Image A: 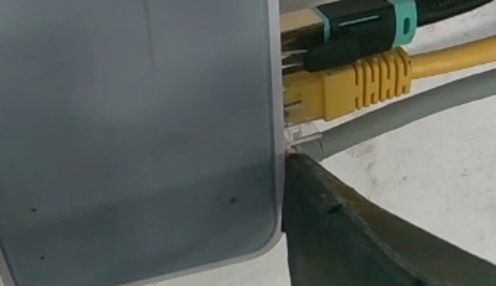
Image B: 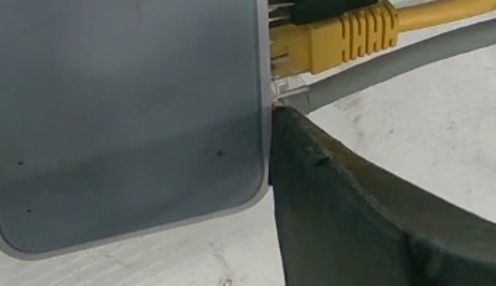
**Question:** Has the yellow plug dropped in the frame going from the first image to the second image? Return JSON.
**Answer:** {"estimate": "no"}

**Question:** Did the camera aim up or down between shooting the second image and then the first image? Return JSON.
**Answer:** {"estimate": "up"}

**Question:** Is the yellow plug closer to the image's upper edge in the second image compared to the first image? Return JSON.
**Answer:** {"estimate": "yes"}

